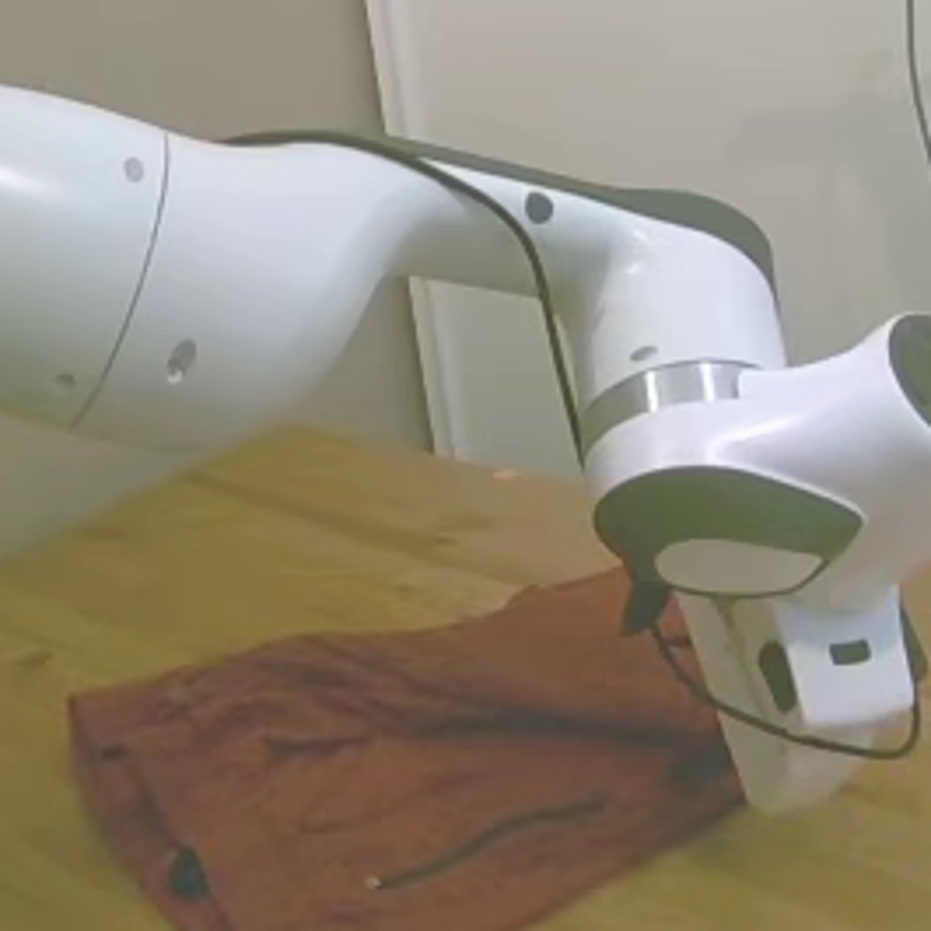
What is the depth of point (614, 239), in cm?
59.8
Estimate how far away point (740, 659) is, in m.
0.69
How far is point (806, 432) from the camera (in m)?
0.54
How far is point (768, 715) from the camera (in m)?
0.67
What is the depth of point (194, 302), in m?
0.42
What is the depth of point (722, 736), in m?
0.72
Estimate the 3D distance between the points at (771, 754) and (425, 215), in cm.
33.2
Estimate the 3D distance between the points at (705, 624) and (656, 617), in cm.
10.2
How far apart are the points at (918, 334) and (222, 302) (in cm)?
29.1
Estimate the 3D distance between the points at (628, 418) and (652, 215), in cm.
9.9
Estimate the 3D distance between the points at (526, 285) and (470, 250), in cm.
4.5
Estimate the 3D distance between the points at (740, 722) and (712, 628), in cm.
4.9
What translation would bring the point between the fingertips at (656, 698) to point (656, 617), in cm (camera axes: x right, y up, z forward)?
0.1, 4.6, 0.6
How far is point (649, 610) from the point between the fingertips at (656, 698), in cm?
5.4
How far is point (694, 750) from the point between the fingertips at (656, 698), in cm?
6.6
